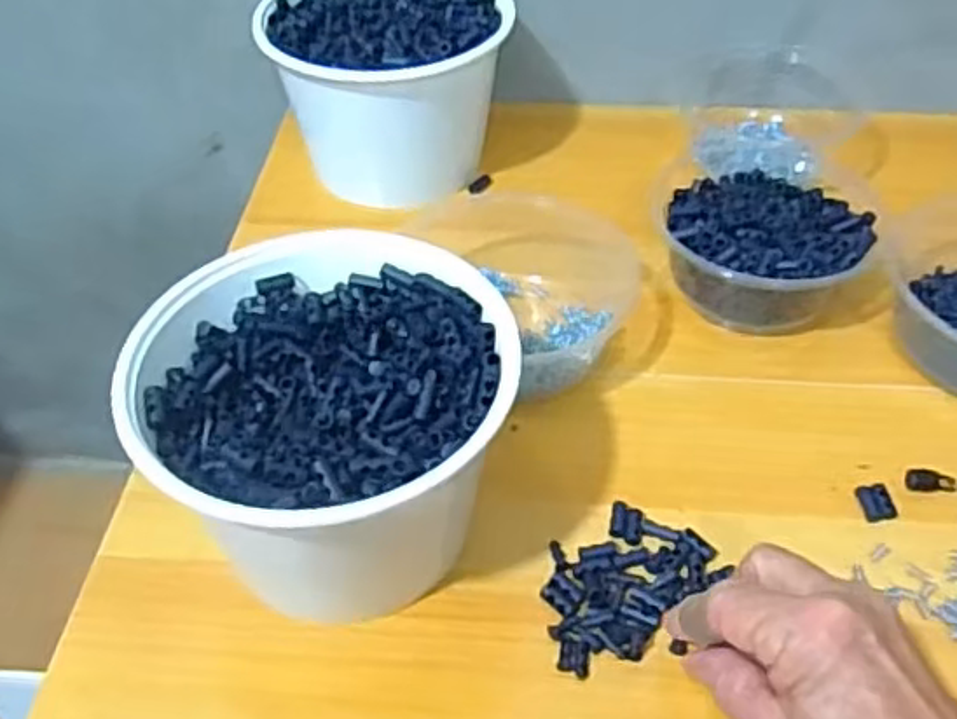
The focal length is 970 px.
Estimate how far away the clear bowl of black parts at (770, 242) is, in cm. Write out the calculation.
Edge pixels: (663, 236), (877, 236)
True size ≈ 13.2 cm
Apparent size = 877 - 663 = 214 px
Distance from the camera = focal length * true size / apparent size = 970 * 13.2 / 214 = 59.8 cm
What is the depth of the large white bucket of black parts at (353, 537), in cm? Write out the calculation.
Edge pixels: (111, 394), (516, 394)
True size ≈ 19.0 cm
Apparent size = 516 - 111 = 405 px
Distance from the camera = focal length * true size / apparent size = 970 * 19.0 / 405 = 45.5 cm
